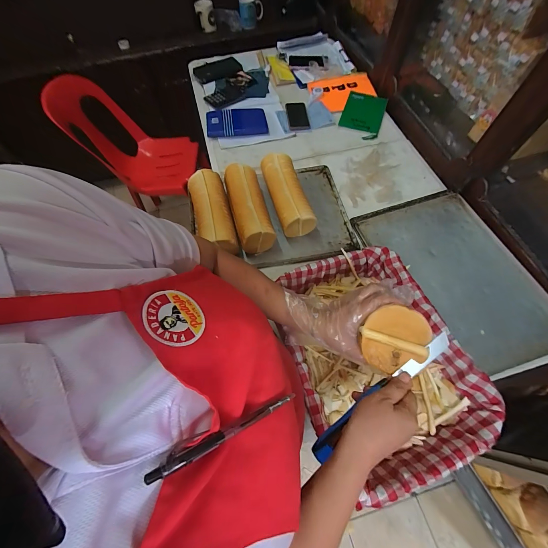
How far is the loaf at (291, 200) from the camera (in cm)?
72.7
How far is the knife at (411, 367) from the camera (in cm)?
34.1
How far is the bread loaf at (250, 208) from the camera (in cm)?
68.9
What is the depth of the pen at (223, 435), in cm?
20.5
